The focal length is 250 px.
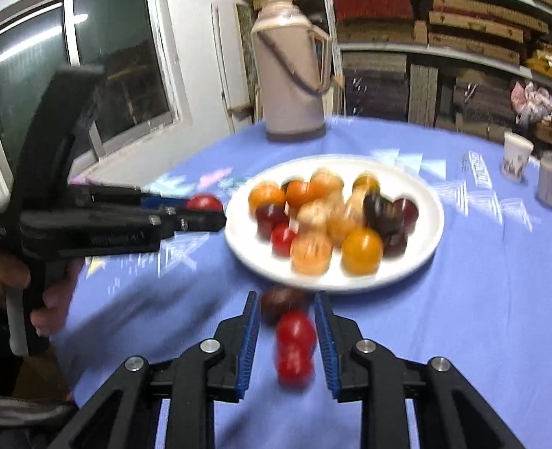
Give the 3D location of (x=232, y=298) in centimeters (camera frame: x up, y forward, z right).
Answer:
(-7.2, 23.6, -4.3)

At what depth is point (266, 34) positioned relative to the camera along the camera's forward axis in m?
0.438

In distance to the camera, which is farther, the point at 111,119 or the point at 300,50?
the point at 111,119

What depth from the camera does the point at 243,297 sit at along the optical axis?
0.235m

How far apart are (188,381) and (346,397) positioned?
4.8cm

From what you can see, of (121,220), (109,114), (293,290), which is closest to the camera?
(121,220)

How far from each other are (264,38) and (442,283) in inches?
22.24

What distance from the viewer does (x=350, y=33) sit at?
1085mm

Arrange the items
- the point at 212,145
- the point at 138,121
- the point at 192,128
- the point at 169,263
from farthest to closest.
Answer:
the point at 192,128 → the point at 138,121 → the point at 212,145 → the point at 169,263

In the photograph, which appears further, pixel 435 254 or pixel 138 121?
pixel 138 121

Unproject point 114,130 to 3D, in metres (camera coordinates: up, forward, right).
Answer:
(0.550, 1.149, -0.927)

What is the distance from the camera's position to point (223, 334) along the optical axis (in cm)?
8.7

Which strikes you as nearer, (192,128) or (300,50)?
(300,50)

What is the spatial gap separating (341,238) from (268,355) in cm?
13.0

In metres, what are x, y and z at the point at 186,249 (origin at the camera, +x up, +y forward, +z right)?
(-0.031, 0.311, -0.118)

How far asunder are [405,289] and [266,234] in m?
0.158

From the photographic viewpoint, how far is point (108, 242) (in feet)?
0.340

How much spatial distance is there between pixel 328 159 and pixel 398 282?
0.232 metres

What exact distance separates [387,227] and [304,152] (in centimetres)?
34.8

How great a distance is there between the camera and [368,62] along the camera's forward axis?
1.163 m

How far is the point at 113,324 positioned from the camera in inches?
8.72

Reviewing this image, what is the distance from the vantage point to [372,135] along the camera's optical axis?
55.7 cm

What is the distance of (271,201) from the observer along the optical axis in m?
0.299
